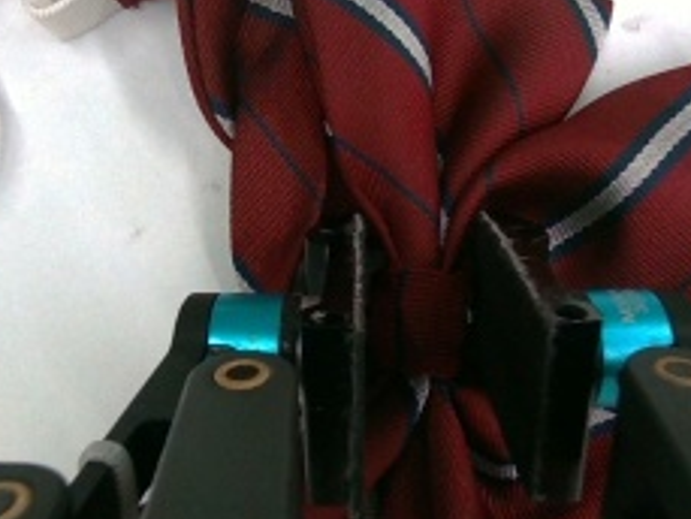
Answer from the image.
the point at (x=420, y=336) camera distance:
0.089 m
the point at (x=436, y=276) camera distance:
0.089 m
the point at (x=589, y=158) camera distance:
0.090 m
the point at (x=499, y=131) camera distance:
0.090 m
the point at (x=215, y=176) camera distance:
0.111 m
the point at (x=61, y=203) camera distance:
0.109 m
